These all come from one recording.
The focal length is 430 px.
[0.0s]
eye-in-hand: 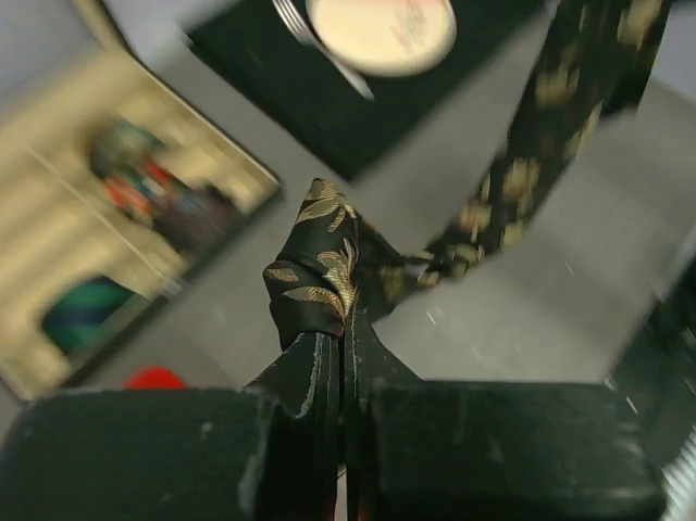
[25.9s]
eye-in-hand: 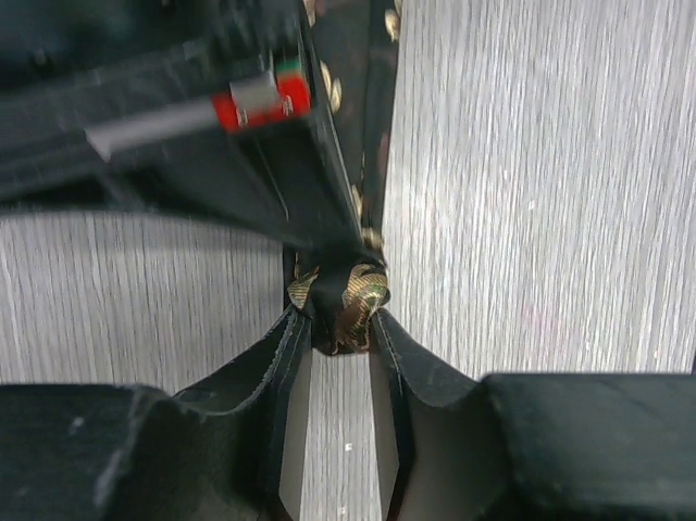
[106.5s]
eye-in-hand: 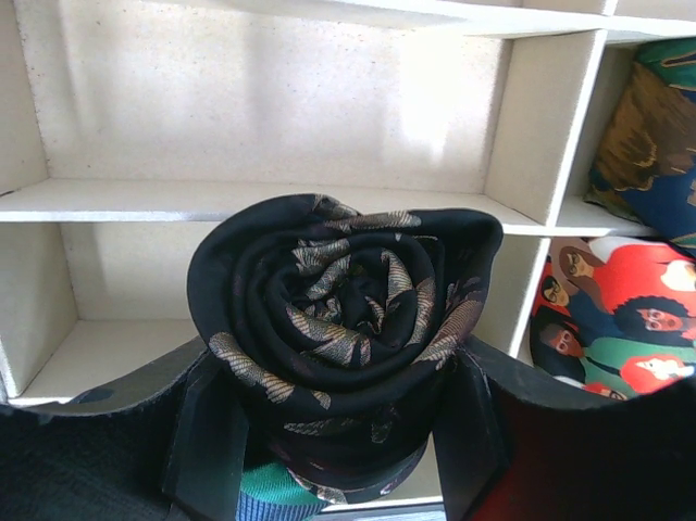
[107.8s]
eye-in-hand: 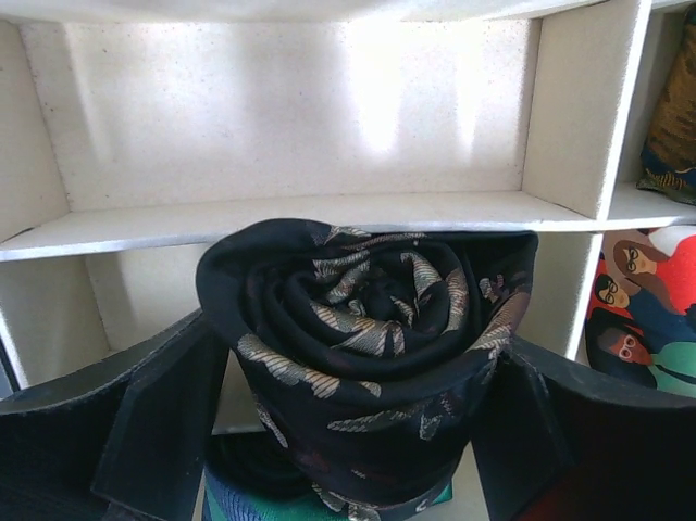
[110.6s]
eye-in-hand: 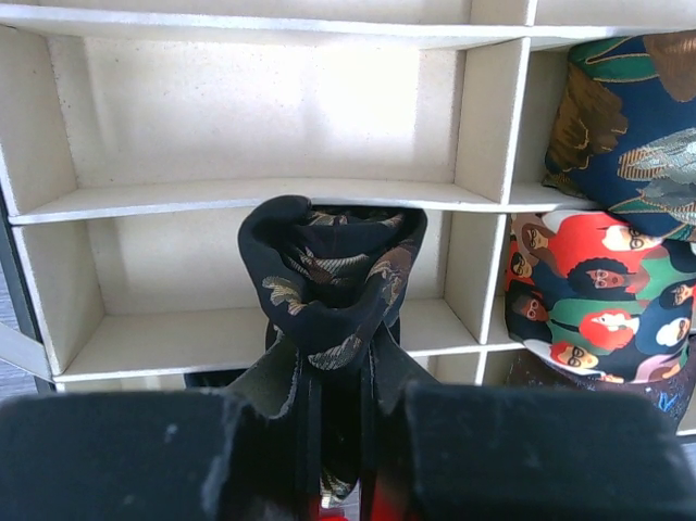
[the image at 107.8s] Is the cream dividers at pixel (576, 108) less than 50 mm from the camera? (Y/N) N
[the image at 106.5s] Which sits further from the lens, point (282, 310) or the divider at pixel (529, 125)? I'd go with the divider at pixel (529, 125).
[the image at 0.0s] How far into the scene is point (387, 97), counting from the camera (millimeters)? Point (387, 97) sits about 629 mm away.
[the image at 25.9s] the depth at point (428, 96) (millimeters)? Somewhere near 177 mm.
